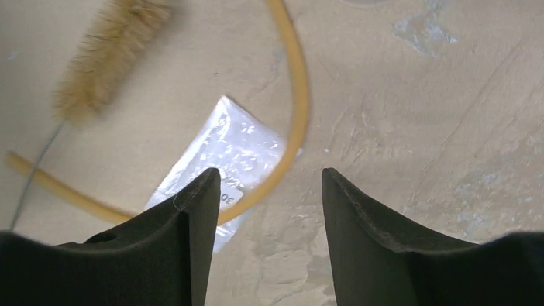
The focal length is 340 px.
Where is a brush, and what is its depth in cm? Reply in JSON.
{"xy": [132, 17], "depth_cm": 16.8}
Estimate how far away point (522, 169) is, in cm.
21.5
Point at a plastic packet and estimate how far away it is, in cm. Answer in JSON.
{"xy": [237, 146], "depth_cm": 20.8}
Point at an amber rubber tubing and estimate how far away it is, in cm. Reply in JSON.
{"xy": [82, 201], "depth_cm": 22.0}
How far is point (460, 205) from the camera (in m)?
0.223
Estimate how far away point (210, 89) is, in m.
0.197
